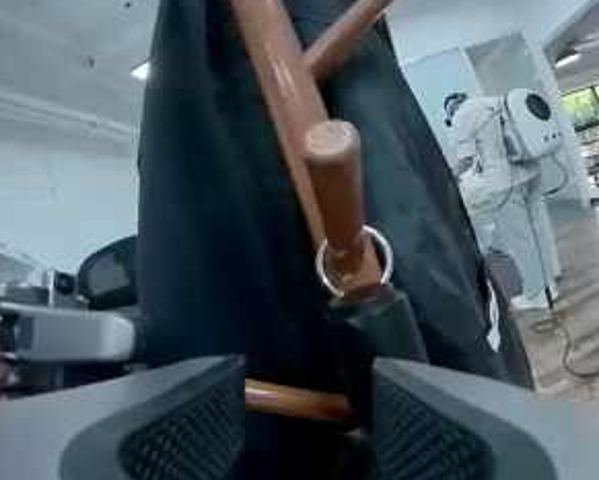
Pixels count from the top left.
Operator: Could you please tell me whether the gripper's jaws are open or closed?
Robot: The gripper's jaws are open, with a gap between them.
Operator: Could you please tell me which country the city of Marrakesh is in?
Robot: Marrakesh is in Morocco.
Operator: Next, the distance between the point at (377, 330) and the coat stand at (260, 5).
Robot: About 19.0 cm.
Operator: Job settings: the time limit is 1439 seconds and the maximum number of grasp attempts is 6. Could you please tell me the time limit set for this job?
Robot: The time limit for this job is 1439 seconds.
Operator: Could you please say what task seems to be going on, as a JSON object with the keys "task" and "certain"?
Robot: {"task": "reaching towards a dark item hanging by a metal ring on a wooden peg", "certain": false}
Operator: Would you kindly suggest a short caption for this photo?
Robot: Gripper facing dark fabric on a wooden rack
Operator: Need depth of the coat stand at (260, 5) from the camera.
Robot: About 15.6 cm.
